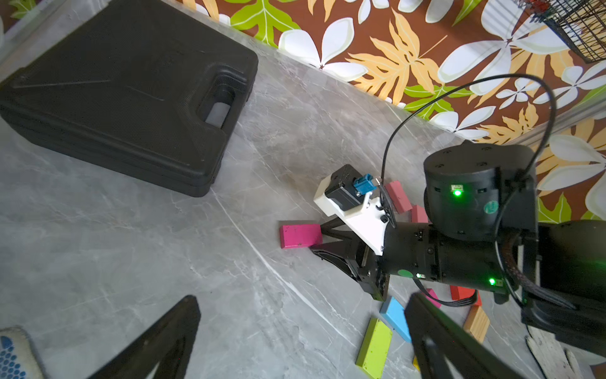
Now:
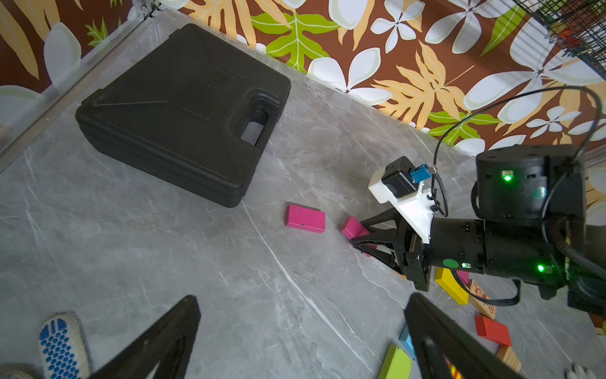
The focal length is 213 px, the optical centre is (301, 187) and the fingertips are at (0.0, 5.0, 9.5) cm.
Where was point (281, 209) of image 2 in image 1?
[255, 196]
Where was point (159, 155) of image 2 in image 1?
[105, 144]
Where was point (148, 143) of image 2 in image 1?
[90, 130]
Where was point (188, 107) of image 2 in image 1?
[137, 87]
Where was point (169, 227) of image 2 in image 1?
[129, 223]
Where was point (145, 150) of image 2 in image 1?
[87, 138]
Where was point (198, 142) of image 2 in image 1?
[151, 127]
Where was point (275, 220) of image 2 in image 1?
[249, 207]
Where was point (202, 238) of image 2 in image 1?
[169, 232]
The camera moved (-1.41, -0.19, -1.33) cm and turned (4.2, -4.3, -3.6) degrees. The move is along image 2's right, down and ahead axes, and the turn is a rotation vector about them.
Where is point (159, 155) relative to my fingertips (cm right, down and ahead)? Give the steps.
In image 1: (105, 144)
Lens distortion: small
Without the rotation = (105, 144) rotated by (-4.2, 4.3, 3.6) degrees = (137, 151)
Disparity in x = 137 - 159 = -22 px
Pixels from centre = 137 - 301 = -164 px
Depth = (focal length × move right - pixels from centre × move ahead) / disparity = (213 × (-1.41) - (-164) × (-1.33)) / (-22) = (-300.33 - 218.12) / (-22) = -518.45 / (-22) = 23.6 cm
Right of the camera ≈ -15.8 cm
Down from the camera ≈ -3.2 cm
Offset = (right, down, depth) - fingertips = (-15.8, -3.2, 23.6) - (0.0, 5.0, 9.5) = (-15.8, -8.2, 14.1) cm
Would closing now pinch that exact spot? no
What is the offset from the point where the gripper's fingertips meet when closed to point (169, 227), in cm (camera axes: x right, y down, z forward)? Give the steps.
In image 1: (129, 223)
Lens distortion: small
Without the rotation = (129, 223) rotated by (-4.2, 4.3, 3.6) degrees = (150, 227)
Disparity in x = 150 - 169 = -19 px
Pixels from centre = 150 - 301 = -151 px
Depth = (focal length × move right - pixels from centre × move ahead) / disparity = (213 × (-1.41) - (-151) × (-1.33)) / (-19) = (-300.33 - 200.83) / (-19) = -501.16 / (-19) = 26.4 cm
Right of the camera ≈ -16.4 cm
Down from the camera ≈ 4.7 cm
Offset = (right, down, depth) - fingertips = (-16.4, 4.7, 26.4) - (0.0, 5.0, 9.5) = (-16.4, -0.3, 16.9) cm
Would closing now pinch that exact spot? no
